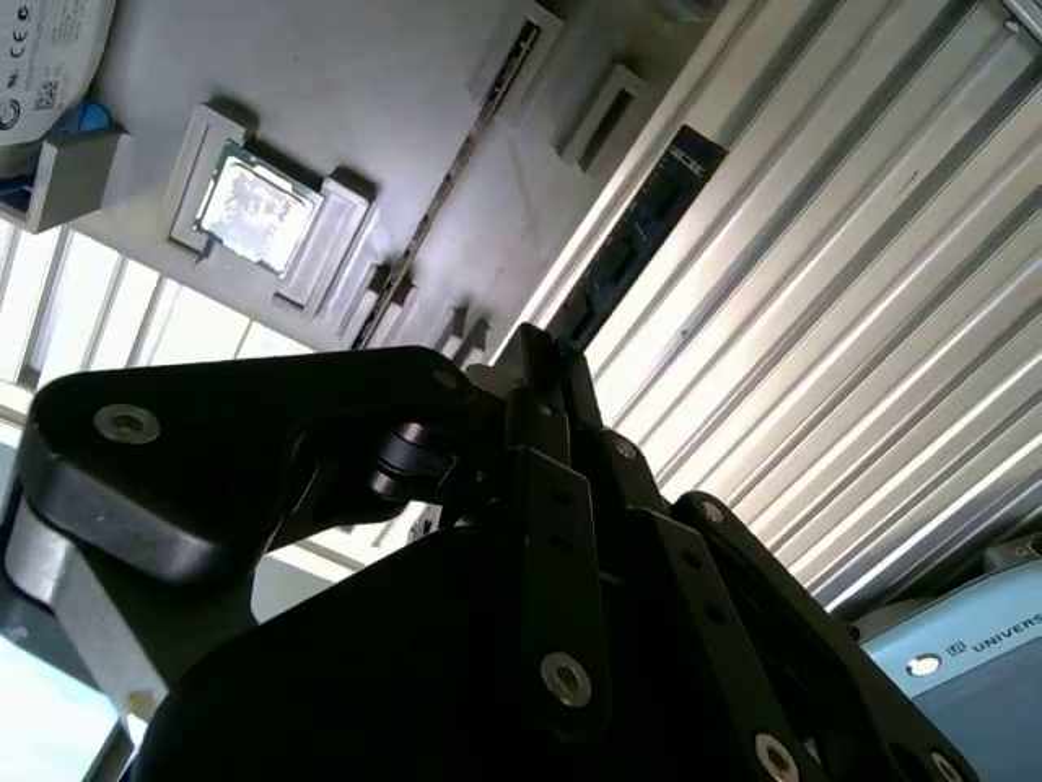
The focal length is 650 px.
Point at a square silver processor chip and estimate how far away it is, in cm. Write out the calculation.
Position in the image: (258, 212)
Edges: (210, 185), (305, 235)
Size in the image = √((305 − 210)² + (235 − 185)²) = 107 px
Real size ≈ 3.6 cm
Distance from the camera = focal length × real size / size in the image = 650 × 3.6 / 107 = 21.9 cm
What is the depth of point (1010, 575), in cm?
30.6
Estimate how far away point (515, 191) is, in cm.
24.0
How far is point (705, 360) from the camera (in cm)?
28.6
